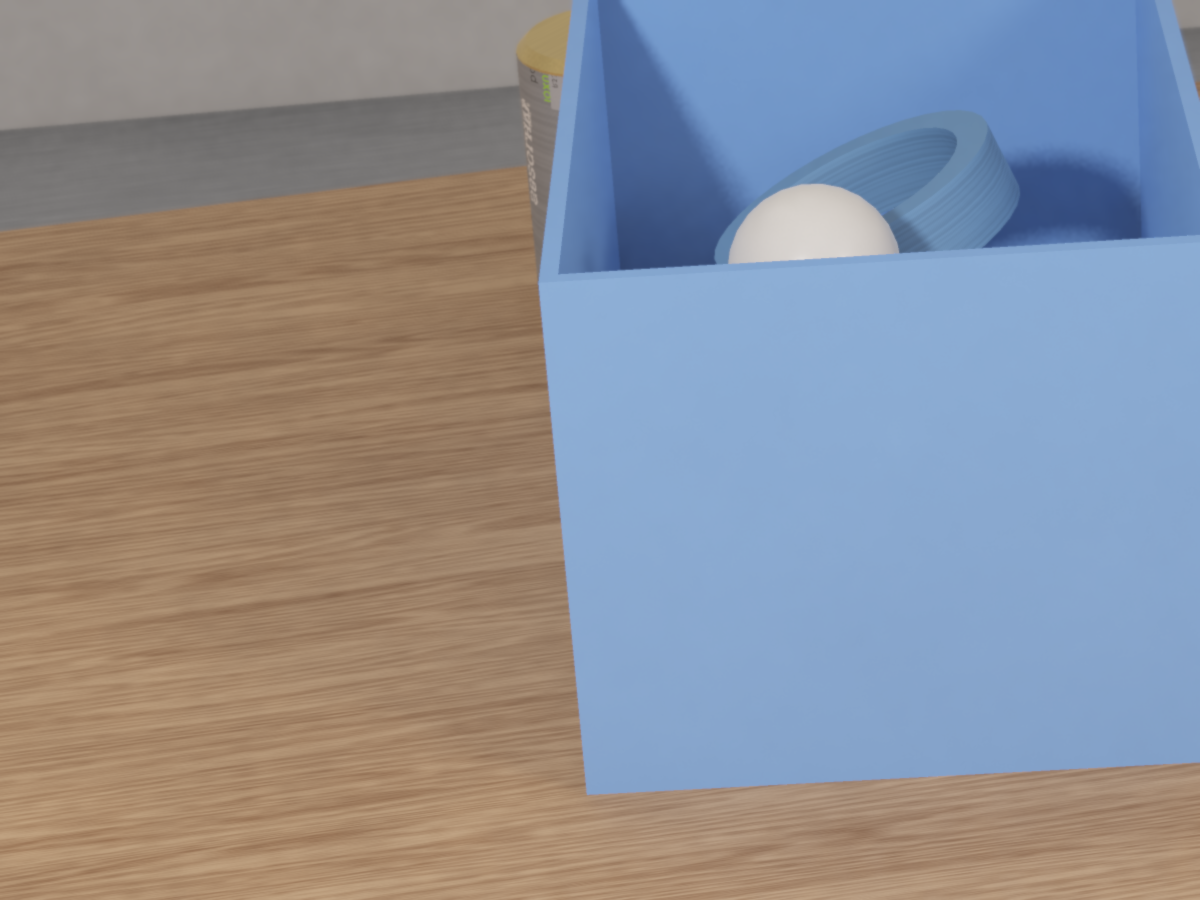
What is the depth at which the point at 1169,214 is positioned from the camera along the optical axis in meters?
1.353

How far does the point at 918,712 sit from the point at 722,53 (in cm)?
31.8

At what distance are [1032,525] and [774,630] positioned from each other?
0.084m

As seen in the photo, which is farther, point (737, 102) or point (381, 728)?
point (737, 102)

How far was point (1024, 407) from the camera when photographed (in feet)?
3.931

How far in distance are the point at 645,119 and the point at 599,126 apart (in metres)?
0.052

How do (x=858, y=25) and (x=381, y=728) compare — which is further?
(x=858, y=25)

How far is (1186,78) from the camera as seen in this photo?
1294 millimetres

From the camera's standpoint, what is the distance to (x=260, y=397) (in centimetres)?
154.8

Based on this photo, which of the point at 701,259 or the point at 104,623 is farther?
the point at 701,259

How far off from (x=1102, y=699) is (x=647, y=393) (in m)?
0.169

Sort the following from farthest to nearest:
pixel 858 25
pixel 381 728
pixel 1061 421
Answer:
pixel 858 25, pixel 381 728, pixel 1061 421

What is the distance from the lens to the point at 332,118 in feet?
12.331

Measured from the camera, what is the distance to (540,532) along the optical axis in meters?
1.425

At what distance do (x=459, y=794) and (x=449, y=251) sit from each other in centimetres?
44.0

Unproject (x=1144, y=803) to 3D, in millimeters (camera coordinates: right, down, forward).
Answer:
(162, 105, 1227)

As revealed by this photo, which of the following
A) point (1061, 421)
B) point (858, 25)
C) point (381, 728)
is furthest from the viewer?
point (858, 25)

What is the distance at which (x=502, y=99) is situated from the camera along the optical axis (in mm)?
3768

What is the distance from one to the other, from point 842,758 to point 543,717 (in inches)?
4.21

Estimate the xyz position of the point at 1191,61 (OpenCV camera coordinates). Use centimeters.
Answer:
(53.2, -35.0, 371.2)

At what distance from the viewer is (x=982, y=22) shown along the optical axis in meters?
1.458

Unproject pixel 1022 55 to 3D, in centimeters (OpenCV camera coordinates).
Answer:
(15.0, -14.0, 146.3)

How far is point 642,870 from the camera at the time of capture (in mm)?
1216
